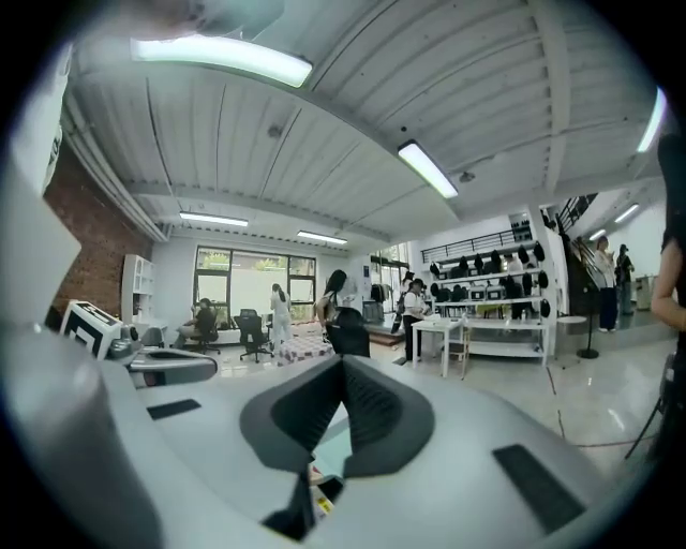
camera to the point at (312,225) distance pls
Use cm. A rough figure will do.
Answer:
318 cm
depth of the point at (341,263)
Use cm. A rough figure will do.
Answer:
533 cm
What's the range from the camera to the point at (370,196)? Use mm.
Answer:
2470 mm
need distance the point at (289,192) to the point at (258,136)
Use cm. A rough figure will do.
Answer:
102 cm
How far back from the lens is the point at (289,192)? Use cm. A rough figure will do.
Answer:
226 cm
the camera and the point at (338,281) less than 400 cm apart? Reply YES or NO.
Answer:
YES
